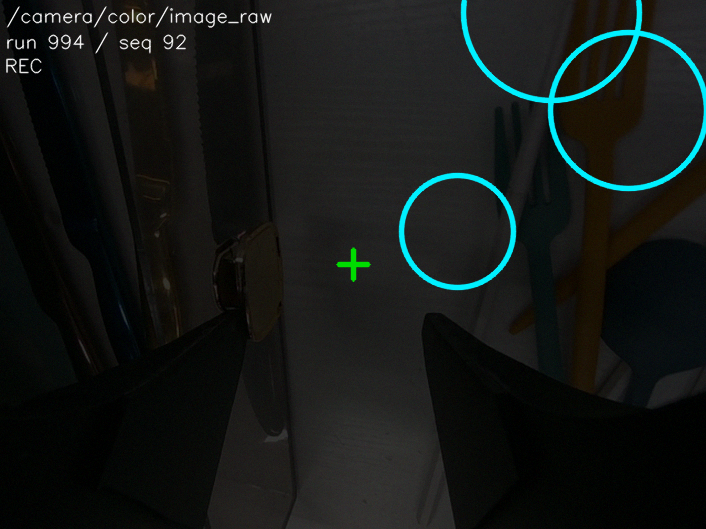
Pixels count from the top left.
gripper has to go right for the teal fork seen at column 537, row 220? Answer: Yes
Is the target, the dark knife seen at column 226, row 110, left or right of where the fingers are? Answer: Left
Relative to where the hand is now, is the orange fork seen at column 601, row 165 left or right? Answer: Right
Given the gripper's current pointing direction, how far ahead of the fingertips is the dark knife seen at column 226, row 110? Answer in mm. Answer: 64 millimetres
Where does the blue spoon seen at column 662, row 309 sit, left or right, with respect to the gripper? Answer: Right
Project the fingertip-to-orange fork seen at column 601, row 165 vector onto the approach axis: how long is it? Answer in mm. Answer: 26 millimetres
